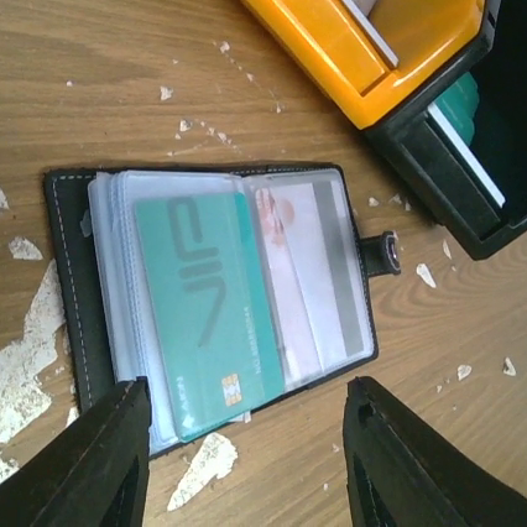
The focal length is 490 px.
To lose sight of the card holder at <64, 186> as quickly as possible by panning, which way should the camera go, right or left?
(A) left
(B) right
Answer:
(B) right
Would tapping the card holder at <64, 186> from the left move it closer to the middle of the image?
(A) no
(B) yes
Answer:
(B) yes
